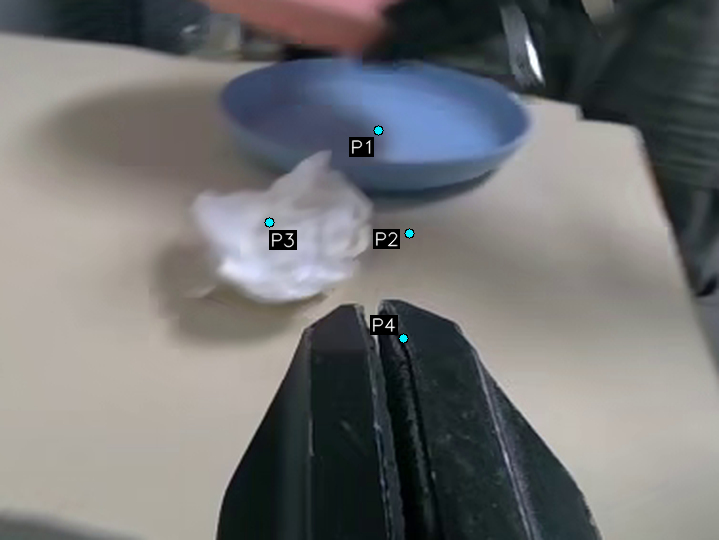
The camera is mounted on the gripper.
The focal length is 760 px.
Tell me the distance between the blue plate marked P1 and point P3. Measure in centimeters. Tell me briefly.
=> 19.2cm
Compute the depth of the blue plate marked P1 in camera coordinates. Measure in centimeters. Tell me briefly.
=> Around 47.3cm.
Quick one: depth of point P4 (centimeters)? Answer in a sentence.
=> It's about 7.9cm away.
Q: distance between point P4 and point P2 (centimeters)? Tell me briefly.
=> Roughly 28.9cm.
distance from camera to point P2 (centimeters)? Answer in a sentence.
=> I'd estimate 36.7cm.
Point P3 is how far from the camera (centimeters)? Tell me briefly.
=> Estimated at 30.0cm.
